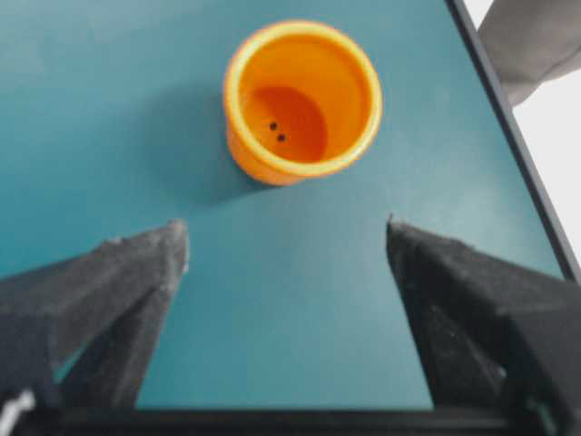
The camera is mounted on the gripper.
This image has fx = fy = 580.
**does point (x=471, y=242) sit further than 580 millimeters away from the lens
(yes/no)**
No

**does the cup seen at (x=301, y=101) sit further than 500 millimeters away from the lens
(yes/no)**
No

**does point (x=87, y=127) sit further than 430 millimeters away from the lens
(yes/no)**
No

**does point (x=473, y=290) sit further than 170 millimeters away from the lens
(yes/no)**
No

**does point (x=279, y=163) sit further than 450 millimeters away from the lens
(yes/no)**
No

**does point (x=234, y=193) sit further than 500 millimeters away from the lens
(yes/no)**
No

